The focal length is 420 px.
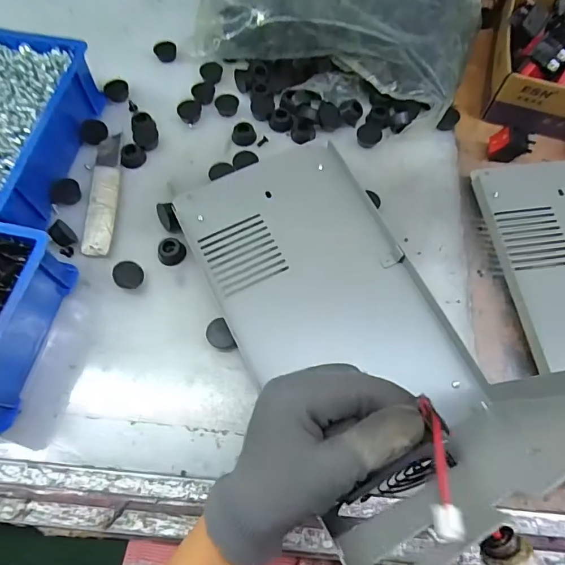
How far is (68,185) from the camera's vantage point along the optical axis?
15.27 inches

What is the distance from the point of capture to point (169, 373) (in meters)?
0.334

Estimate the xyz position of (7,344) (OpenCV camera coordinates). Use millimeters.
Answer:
(-195, 44, 296)

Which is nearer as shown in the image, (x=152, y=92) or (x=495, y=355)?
(x=495, y=355)

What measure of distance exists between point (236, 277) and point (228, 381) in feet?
0.273

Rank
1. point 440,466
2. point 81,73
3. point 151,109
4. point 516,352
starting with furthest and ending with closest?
point 151,109
point 81,73
point 516,352
point 440,466

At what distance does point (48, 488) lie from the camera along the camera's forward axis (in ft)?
0.989

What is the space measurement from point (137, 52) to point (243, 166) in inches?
8.15

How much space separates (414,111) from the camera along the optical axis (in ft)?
1.373

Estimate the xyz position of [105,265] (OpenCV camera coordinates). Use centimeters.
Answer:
(-15.5, -1.5, 36.5)

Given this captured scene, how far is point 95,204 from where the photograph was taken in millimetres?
384

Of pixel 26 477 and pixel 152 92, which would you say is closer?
pixel 26 477

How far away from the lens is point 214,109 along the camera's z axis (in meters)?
0.431

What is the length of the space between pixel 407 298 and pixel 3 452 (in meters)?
0.332

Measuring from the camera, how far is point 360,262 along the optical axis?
1.160 feet

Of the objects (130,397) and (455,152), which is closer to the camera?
(130,397)

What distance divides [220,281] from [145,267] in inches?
2.97

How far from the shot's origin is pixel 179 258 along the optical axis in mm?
368

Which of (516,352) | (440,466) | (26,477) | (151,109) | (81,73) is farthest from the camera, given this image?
(151,109)

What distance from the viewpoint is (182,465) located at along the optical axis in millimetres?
312

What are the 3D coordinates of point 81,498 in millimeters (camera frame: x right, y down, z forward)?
(-144, 155, 299)

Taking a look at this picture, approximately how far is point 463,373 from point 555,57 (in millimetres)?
298
